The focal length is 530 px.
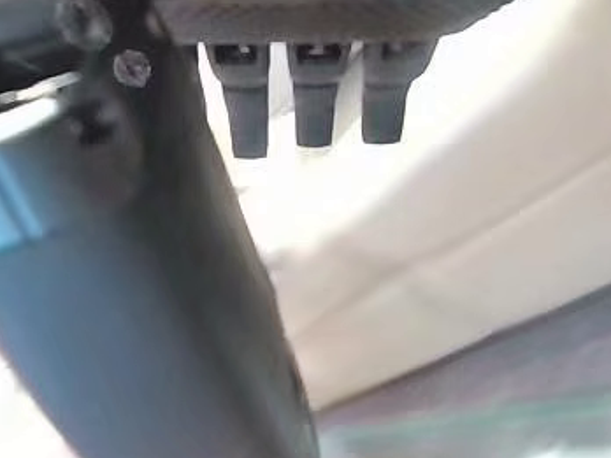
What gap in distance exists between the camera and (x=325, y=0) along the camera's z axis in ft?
0.213

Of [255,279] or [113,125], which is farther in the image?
[255,279]

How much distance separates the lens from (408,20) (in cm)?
7.3

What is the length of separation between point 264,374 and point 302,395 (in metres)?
0.023

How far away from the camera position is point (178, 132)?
2.56 inches

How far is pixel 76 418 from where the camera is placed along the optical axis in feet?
0.242

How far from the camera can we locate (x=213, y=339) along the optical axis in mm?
76

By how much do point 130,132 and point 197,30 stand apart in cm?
2.3

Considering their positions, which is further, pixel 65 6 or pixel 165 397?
pixel 165 397

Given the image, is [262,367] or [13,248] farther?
[262,367]

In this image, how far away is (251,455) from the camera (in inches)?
3.52

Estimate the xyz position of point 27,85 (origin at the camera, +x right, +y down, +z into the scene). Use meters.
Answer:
(-0.032, -0.017, 0.058)

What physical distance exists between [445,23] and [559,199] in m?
0.506

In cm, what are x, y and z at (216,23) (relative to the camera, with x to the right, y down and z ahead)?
(-1.3, -2.9, 7.2)

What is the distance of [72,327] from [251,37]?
4.8 centimetres

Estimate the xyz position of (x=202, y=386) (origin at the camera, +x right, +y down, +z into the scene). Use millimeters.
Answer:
(-15, 23, 78)

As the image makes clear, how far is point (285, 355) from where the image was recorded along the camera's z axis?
0.321 ft

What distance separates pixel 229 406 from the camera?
3.24 inches

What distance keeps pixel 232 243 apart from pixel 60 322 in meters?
0.025

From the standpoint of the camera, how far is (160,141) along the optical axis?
0.062 m

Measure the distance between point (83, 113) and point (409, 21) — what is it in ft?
0.150
